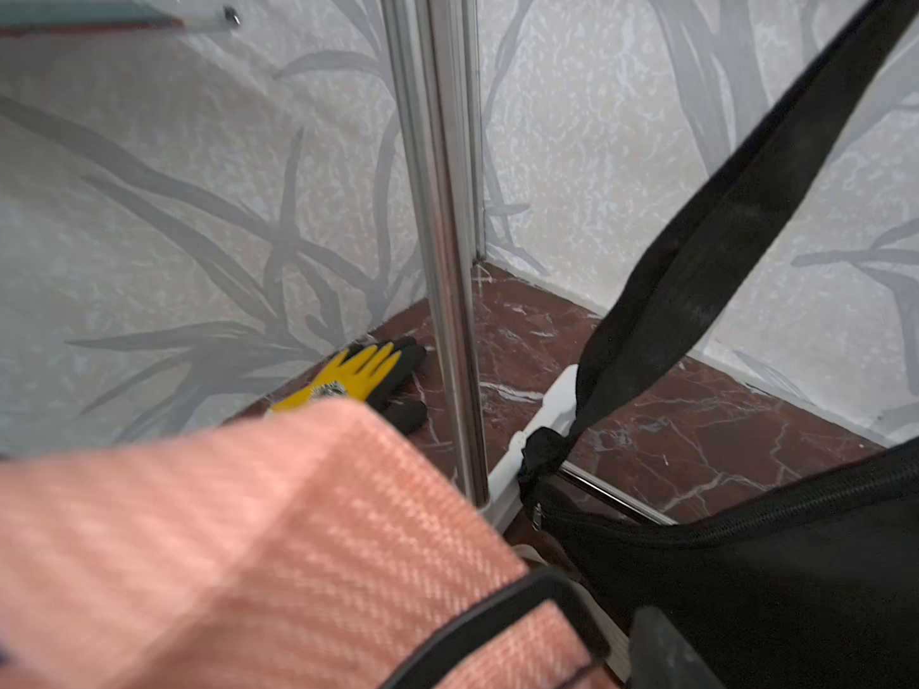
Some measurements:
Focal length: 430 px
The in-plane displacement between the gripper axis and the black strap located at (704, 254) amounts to 0.067 m to the right and 0.059 m up.
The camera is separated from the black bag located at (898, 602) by 0.157 m.
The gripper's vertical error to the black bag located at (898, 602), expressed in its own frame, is 0.050 m down.
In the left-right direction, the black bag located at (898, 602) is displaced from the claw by 0.145 m to the right.
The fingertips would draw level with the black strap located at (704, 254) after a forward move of 0.085 m.
